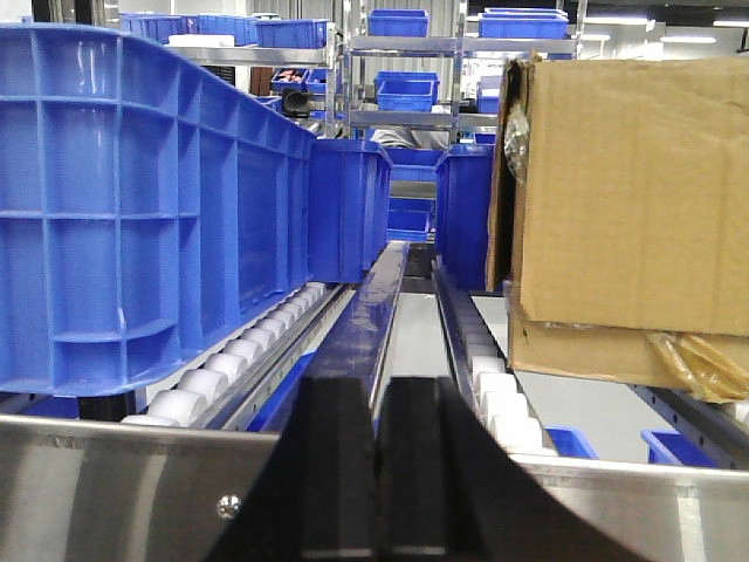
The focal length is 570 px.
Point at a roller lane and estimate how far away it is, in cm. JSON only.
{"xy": [235, 357], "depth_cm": 39.3}
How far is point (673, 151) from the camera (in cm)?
33.2
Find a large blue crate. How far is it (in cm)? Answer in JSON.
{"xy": [142, 199], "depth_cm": 28.0}
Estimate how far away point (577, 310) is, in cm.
34.8
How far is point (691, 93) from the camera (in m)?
0.328
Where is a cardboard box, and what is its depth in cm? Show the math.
Location: (632, 199)
Edge pixels: (618, 60), (618, 382)
Size in pixels = 382 - 60 = 322 px
True size ~ 19.3 cm
Depth = focal length * true size / size in pixels = 570 * 19.3 / 322 = 34.2 cm
